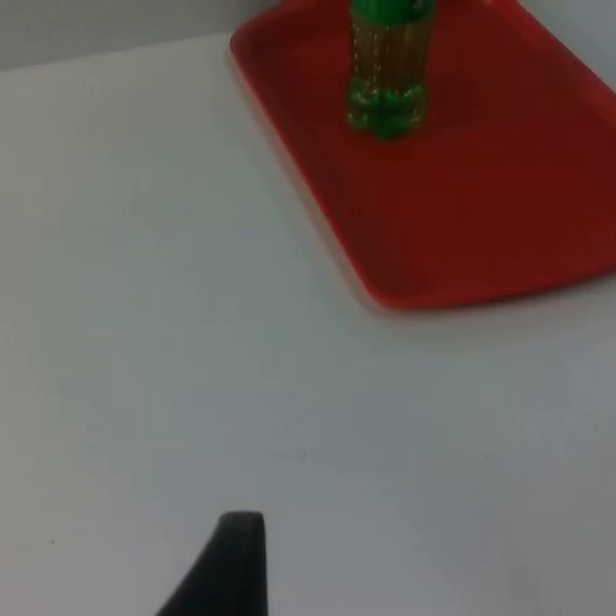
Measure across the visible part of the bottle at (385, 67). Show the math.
Real span ≈ 5.2 cm
Opposite edges: (351, 67), (425, 69)
Span in the image = √((425 - 351)² + (69 - 67)²) = 74 px
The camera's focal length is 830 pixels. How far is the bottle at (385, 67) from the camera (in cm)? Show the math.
Distance from the camera = focal length · real span / span in the image = 830 · 5.2 / 74 = 58.3 cm
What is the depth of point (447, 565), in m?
0.414
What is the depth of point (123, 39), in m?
0.708
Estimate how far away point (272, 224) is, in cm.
57.5
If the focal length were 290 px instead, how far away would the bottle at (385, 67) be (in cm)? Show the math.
Distance from the camera = focal length · real span / span in the image = 290 · 5.2 / 74 = 20.4 cm
